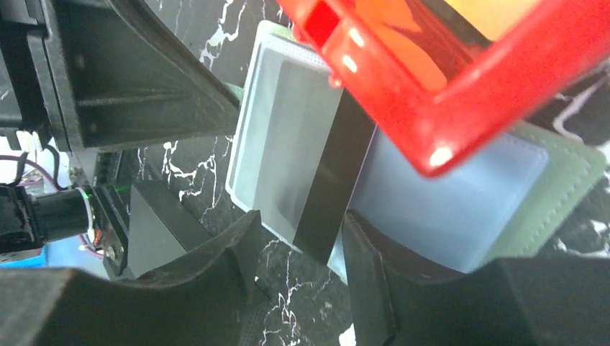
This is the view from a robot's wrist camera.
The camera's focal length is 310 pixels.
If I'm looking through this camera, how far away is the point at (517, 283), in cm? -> 3.2
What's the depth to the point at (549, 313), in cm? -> 3.0
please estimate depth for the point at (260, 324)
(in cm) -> 22.3
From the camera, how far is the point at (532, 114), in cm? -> 10.2
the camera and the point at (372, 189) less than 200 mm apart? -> yes
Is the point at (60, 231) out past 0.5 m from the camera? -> no
